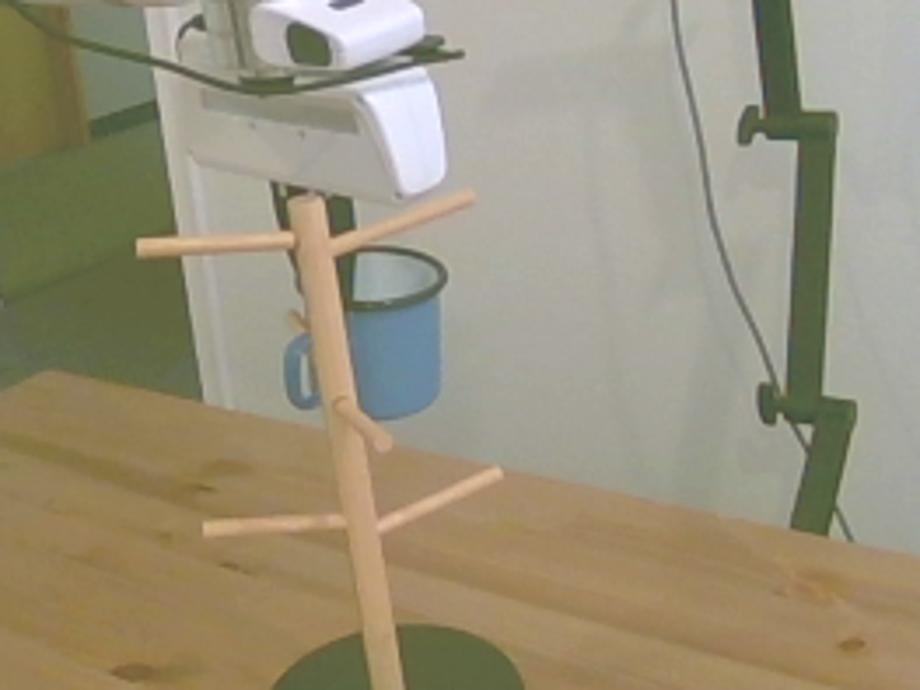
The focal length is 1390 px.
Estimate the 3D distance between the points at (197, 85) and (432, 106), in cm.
17.1
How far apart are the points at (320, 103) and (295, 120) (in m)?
0.024
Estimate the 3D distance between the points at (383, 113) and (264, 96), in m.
0.105
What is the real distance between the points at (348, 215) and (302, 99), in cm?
8.3
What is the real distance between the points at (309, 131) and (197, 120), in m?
0.107
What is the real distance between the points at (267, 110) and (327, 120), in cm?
5.2
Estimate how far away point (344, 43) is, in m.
0.715
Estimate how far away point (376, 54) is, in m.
0.724
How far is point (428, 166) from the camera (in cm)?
74.3
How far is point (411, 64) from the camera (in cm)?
74.0
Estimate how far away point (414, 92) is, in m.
0.735
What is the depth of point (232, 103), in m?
0.833
